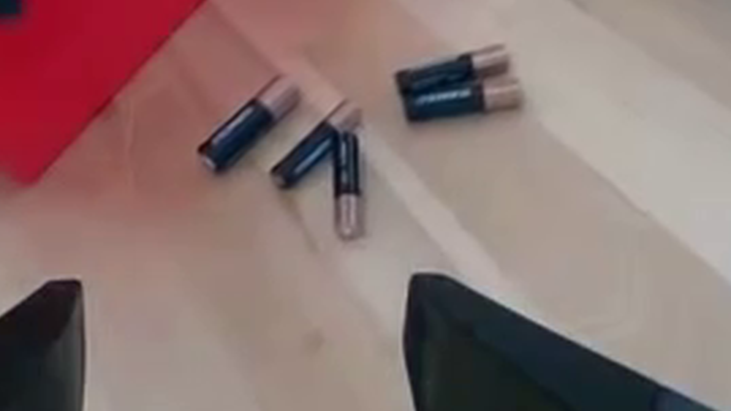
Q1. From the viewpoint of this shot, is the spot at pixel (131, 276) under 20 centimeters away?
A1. no

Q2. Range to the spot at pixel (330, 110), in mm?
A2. 360 millimeters

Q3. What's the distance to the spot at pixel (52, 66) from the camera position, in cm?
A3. 36.2 centimeters

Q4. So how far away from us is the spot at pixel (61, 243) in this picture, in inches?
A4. 14.2 inches

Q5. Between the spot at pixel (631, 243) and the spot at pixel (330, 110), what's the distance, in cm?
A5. 12.1 centimeters

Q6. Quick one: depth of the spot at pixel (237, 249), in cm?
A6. 34.0 centimeters

